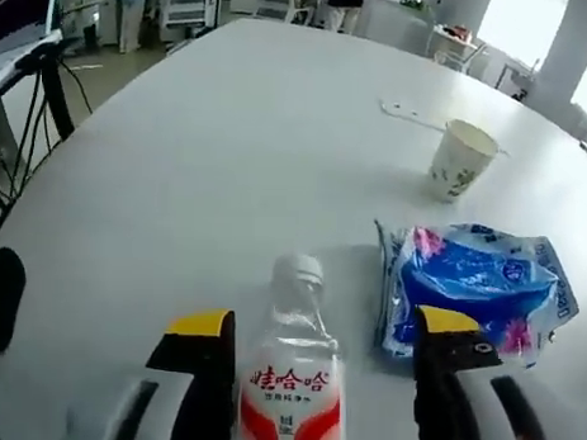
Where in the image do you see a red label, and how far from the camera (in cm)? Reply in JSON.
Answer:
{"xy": [288, 381], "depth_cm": 10.6}

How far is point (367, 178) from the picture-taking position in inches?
11.17

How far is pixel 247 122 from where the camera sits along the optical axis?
1.052 feet

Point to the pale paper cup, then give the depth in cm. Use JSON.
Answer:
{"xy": [460, 159], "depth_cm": 22.7}

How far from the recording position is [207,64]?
0.438 meters

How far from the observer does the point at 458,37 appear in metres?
2.330

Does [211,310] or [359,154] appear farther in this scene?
[359,154]

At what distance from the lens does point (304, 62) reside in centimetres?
49.5

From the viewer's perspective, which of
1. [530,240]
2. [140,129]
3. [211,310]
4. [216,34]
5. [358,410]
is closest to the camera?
[358,410]

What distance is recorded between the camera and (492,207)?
286mm

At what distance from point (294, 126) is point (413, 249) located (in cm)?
22.4

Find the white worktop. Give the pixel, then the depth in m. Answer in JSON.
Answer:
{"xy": [227, 133], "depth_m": 0.302}

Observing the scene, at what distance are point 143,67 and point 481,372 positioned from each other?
3038mm

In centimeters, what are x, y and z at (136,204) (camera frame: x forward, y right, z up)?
(22.1, -14.9, 1.1)

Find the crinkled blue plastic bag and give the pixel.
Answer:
(474, 283)

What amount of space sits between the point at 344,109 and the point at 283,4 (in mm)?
2448

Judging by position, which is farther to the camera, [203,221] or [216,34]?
[216,34]

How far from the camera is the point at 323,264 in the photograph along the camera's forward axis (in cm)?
21.2

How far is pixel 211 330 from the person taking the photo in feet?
0.319

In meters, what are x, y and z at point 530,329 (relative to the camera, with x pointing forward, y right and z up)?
(0.130, 0.173, -0.091)

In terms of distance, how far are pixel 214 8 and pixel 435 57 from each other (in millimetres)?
2484
